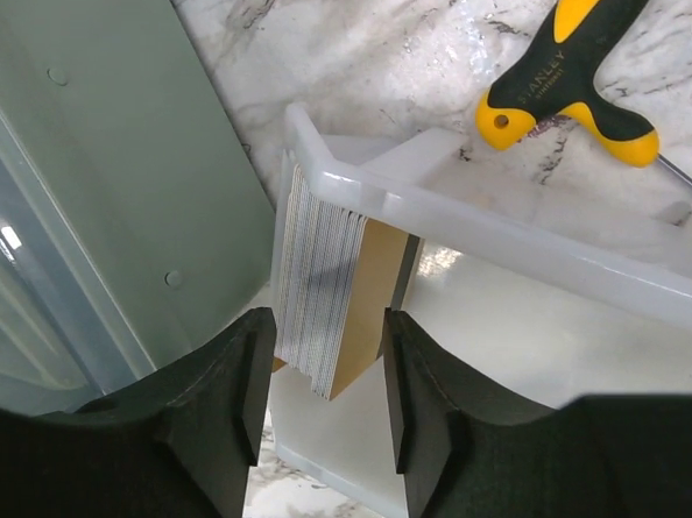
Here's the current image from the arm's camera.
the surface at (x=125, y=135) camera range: 6 in
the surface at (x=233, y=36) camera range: 8 in
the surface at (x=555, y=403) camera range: 8 in
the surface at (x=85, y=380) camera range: 5 in
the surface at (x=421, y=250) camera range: 8 in
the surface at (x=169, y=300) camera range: 6 in
